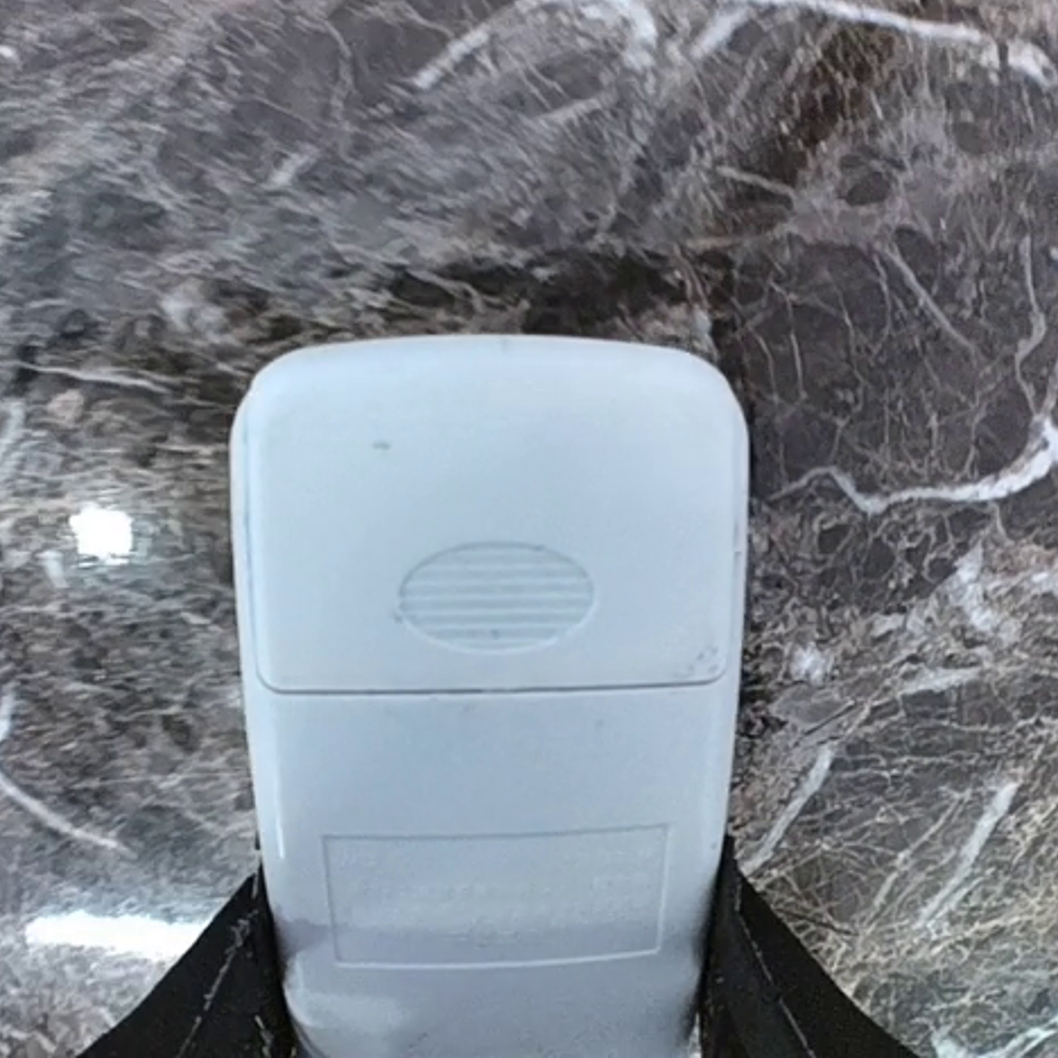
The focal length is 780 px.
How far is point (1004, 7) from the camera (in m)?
0.14
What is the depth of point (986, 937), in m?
0.15
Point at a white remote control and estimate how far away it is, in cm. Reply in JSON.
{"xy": [491, 525], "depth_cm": 7.4}
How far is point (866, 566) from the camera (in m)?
0.15
